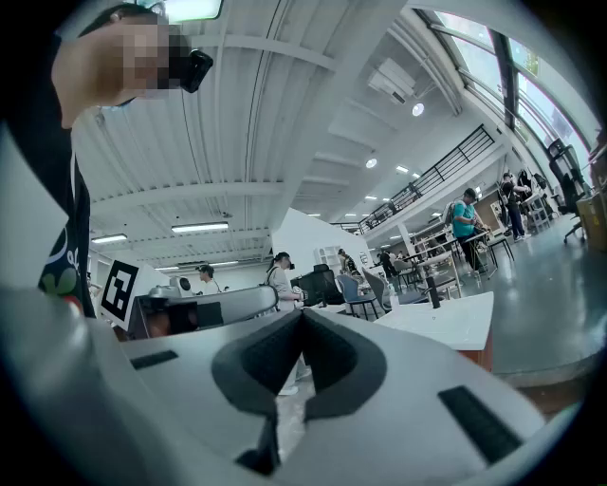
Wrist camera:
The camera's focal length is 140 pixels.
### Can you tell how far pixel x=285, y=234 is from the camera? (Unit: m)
3.99

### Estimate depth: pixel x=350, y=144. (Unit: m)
5.08

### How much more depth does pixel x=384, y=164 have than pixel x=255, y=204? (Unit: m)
2.76

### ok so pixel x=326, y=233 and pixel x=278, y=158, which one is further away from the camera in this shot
pixel x=326, y=233

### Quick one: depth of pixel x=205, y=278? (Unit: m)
1.77

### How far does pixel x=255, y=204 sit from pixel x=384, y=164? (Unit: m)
6.10

